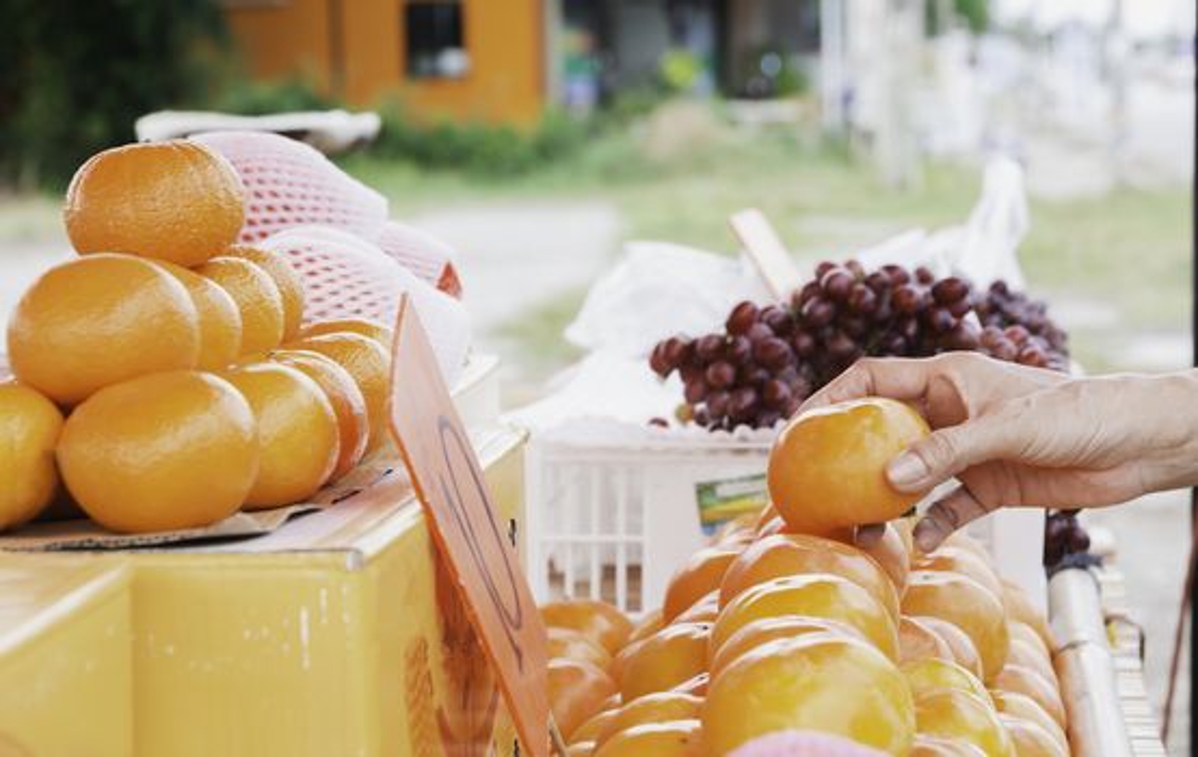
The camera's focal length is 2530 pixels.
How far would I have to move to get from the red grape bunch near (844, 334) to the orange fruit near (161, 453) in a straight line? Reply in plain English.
Straight-line distance, the red grape bunch near (844, 334) to the orange fruit near (161, 453): 72 cm.

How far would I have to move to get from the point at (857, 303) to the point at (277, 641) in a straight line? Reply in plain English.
Straight-line distance, the point at (857, 303) to the point at (277, 641): 73 cm.

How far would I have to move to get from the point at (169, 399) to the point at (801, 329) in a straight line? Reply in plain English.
Straight-line distance, the point at (169, 399) to the point at (801, 329): 69 cm.

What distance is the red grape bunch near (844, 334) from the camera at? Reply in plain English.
The red grape bunch near (844, 334) is at a depth of 175 cm.

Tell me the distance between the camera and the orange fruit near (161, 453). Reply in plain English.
The orange fruit near (161, 453) lies at roughly 114 cm from the camera.

